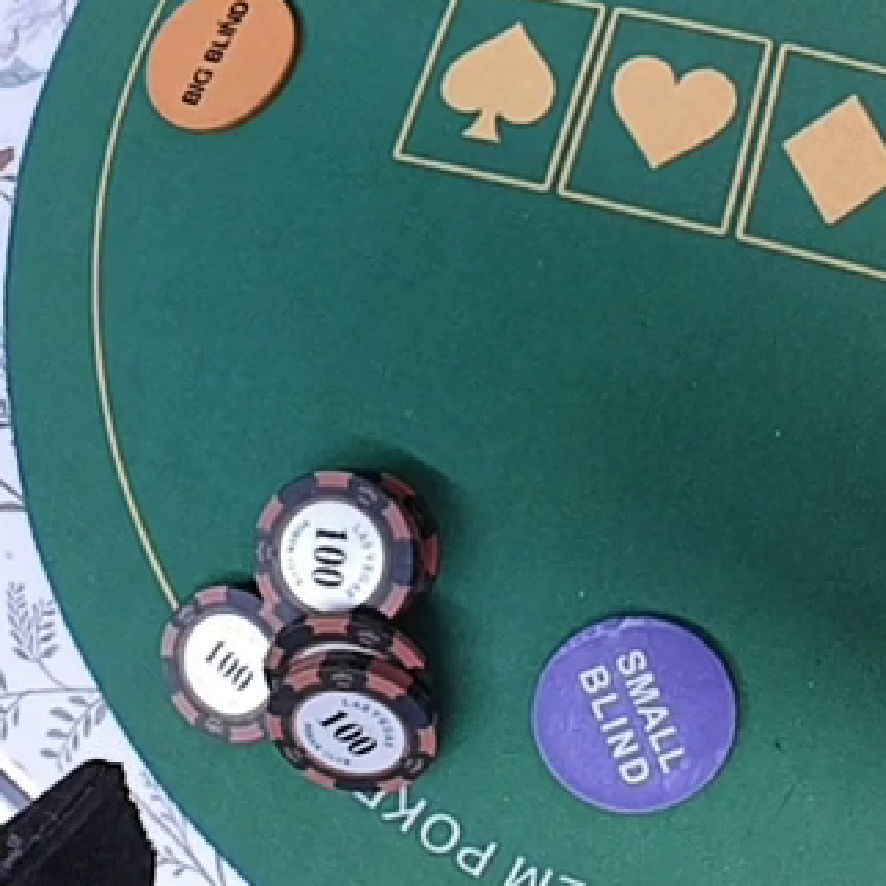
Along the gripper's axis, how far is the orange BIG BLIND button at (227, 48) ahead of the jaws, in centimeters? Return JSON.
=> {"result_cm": 20.4}
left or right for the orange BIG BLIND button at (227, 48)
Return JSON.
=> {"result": "left"}
